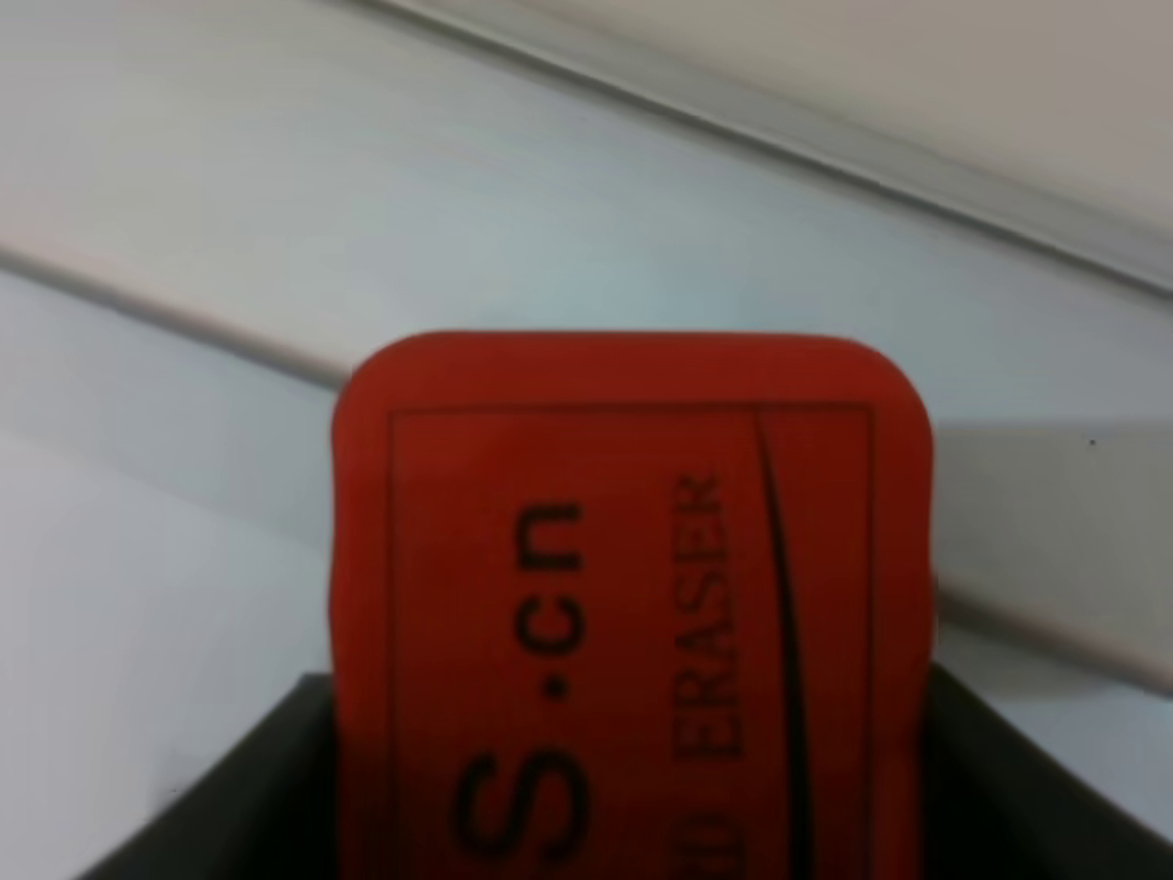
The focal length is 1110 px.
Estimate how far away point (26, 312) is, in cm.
15.1
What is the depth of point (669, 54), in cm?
15.5
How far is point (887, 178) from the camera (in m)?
0.154
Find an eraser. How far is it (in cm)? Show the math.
Pixel: (633, 607)
Edges: (332, 605), (931, 605)
Size in the image = 931 - 332 = 599 px
Real size ≈ 6.0 cm
Distance from the camera = focal length * real size / size in the image = 1110 * 6.0 / 599 = 11.1 cm
